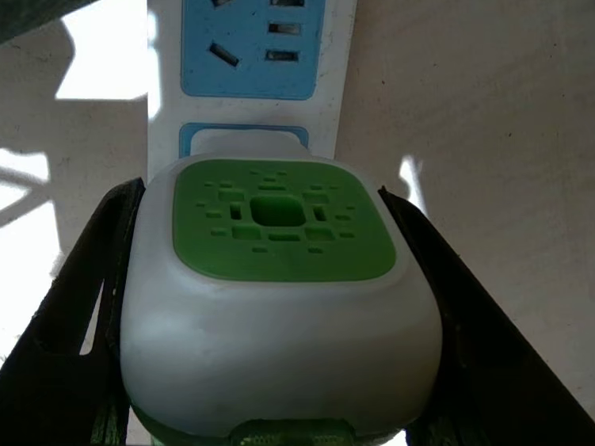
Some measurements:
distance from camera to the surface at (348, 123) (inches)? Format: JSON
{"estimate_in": 6.9}
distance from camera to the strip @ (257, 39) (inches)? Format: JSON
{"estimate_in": 6.0}
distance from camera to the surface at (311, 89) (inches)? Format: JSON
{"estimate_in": 6.4}
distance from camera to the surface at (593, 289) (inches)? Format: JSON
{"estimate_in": 8.9}
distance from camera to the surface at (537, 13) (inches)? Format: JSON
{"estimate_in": 6.7}
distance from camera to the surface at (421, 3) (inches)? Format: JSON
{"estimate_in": 6.3}
